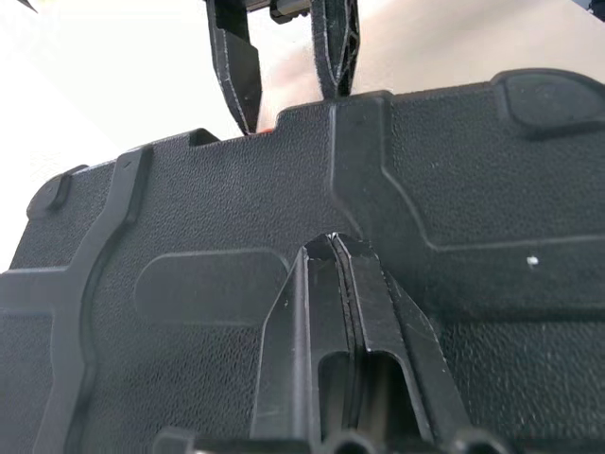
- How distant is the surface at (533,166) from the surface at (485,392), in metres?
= 0.065
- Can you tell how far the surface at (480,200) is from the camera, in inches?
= 4.4
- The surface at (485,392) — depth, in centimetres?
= 9.5
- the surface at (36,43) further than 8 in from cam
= Yes.
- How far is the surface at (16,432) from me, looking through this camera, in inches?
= 5.9
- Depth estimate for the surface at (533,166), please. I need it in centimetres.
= 10.8
